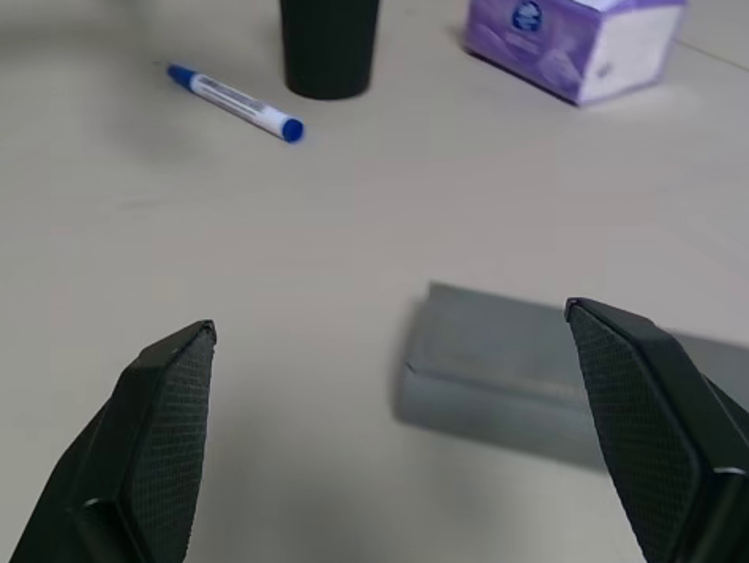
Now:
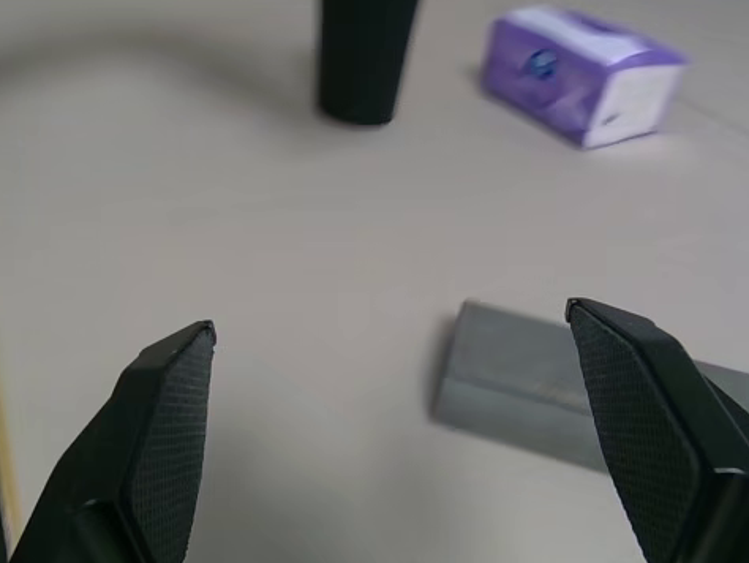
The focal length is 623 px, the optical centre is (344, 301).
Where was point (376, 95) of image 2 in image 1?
[349, 64]
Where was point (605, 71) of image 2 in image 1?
[596, 20]
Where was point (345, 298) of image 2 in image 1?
[307, 286]
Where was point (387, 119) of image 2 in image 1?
[363, 89]
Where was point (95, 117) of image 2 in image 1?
[50, 108]
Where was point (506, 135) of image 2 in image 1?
[491, 97]
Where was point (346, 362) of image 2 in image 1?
[305, 358]
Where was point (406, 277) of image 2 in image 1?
[376, 259]
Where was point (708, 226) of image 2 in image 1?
[714, 182]
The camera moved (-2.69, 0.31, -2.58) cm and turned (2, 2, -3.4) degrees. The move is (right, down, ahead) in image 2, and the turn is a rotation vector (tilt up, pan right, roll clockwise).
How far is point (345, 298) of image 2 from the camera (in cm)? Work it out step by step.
In image 1: (307, 286)
Lens distortion: small
Without the rotation = (307, 286) rotated by (-2, -2, 3.4) degrees = (285, 305)
Disparity in x = 285 - 345 = -60 px
Pixels from centre = 285 - 344 = -59 px
Depth = (focal length · move right - pixels from centre · move ahead) / disparity = (623 · (-2.69) - (-59) · (-2.58)) / (-60) = (-1675.87 - 152.22) / (-60) = -1828.09 / (-60) = 30.5 cm
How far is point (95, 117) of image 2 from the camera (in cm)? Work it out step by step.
In image 1: (50, 108)
Lens distortion: small
Without the rotation = (50, 108) rotated by (-2, -2, 3.4) degrees = (38, 111)
Disparity in x = 38 - 95 = -57 px
Pixels from centre = 38 - 344 = -306 px
Depth = (focal length · move right - pixels from centre · move ahead) / disparity = (623 · (-2.69) - (-306) · (-2.58)) / (-57) = (-1675.87 - 789.48) / (-57) = -2465.35 / (-57) = 43.3 cm
